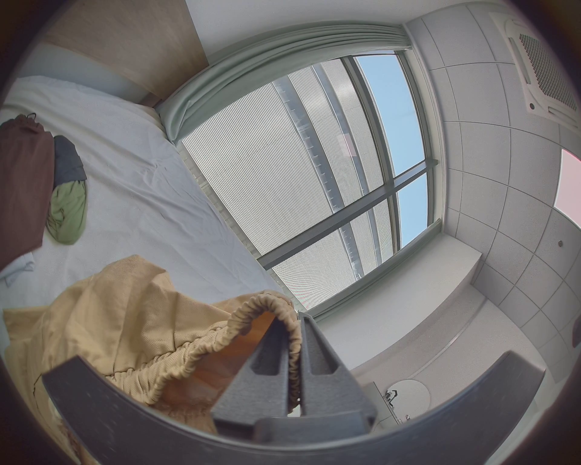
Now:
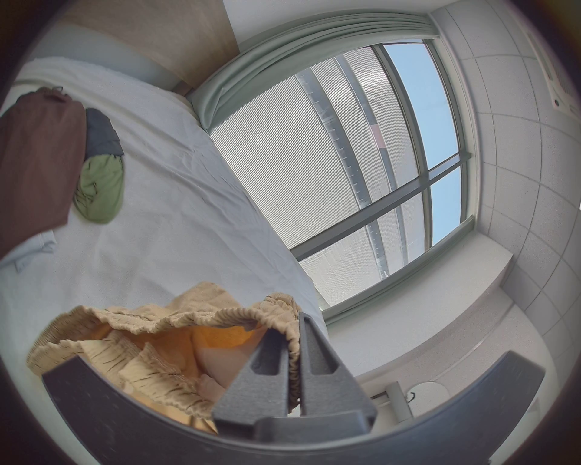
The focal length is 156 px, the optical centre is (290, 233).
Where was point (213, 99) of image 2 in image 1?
[179, 110]
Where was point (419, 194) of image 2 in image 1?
[385, 201]
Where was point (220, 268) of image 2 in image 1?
[176, 281]
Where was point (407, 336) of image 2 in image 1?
[379, 337]
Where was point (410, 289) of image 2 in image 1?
[380, 291]
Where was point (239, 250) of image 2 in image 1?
[197, 263]
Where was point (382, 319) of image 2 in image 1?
[354, 322]
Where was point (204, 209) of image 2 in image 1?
[162, 224]
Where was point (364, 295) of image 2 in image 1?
[334, 300]
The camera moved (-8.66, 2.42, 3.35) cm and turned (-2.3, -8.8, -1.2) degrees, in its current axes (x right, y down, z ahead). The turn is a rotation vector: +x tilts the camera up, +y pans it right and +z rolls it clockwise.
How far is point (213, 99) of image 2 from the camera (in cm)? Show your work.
Match in image 1: (179, 110)
Lens distortion: too large to triangulate
Depth by eye ≈ 72.6 cm
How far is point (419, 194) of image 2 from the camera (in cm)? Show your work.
Match in image 1: (385, 201)
Lens distortion: too large to triangulate
Depth by eye ≈ 140.7 cm
